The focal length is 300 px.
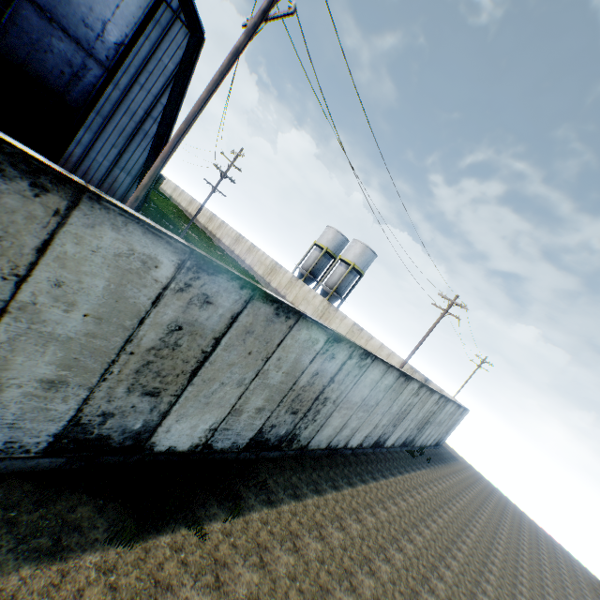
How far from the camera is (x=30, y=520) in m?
3.64

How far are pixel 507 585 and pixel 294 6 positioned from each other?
18111 mm

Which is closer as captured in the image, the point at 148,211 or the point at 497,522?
the point at 497,522

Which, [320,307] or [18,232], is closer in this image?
[18,232]

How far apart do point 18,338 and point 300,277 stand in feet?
139

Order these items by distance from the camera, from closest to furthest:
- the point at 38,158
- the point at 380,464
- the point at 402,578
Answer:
the point at 38,158 < the point at 402,578 < the point at 380,464

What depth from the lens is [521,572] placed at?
12.3m

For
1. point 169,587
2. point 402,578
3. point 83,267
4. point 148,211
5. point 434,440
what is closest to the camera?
point 83,267

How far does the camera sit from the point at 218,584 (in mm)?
4398

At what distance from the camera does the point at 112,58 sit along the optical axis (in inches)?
592

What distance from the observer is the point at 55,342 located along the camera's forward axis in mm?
3352

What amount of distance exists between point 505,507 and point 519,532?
335 cm

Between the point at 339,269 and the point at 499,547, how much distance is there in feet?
105

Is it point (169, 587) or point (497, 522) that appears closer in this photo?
point (169, 587)

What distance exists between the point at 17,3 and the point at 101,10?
3.16 metres

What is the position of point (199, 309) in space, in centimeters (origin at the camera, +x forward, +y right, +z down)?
(423, -142, 14)

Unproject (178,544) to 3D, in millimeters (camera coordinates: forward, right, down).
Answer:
(4523, -1831, 3682)

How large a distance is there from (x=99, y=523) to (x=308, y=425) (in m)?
4.90

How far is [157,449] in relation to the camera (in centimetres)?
511

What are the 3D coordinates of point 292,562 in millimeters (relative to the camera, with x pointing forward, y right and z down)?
(5539, -147, 4855)

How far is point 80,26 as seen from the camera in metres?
13.9

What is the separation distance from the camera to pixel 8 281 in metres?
2.85

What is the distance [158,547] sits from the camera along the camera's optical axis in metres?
4.31
